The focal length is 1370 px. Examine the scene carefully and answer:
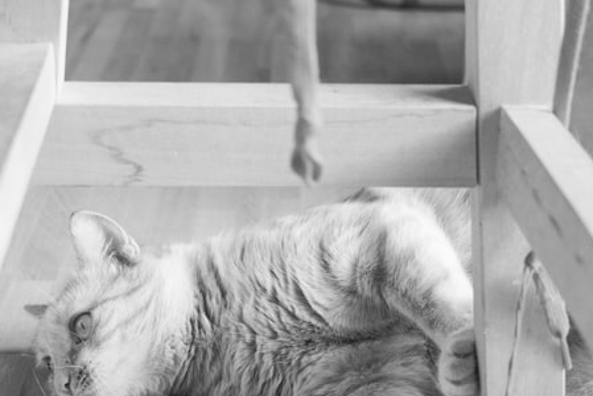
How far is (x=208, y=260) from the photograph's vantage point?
136cm

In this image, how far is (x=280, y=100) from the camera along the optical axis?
0.95 meters

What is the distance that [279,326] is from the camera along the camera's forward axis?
1.27 meters

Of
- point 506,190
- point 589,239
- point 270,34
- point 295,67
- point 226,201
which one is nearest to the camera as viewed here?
point 295,67

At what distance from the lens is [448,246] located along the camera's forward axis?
1203 mm

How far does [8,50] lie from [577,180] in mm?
381

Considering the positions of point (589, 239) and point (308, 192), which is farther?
point (308, 192)

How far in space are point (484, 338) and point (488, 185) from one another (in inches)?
4.2

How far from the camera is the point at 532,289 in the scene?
92 cm

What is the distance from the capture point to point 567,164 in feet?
2.44

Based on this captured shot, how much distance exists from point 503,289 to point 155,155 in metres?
0.25

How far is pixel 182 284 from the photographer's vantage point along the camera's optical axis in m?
1.35

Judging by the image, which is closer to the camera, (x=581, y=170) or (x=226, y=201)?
(x=581, y=170)

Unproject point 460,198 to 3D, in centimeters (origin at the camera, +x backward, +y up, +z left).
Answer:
(-141, 0, -17)

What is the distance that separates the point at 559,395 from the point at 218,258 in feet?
1.60

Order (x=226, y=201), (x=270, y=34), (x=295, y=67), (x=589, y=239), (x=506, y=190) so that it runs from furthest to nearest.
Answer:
(x=270, y=34)
(x=226, y=201)
(x=506, y=190)
(x=589, y=239)
(x=295, y=67)

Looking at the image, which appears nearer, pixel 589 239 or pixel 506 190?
pixel 589 239

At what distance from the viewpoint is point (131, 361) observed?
1.26 meters

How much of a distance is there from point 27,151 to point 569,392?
59cm

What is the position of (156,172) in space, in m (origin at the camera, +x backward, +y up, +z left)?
(-0.95, 0.02, 0.10)

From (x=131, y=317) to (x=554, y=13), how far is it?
1.92ft

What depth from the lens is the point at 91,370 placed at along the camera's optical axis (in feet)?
3.95

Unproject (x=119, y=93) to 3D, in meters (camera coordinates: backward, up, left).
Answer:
(-0.96, 0.07, 0.12)
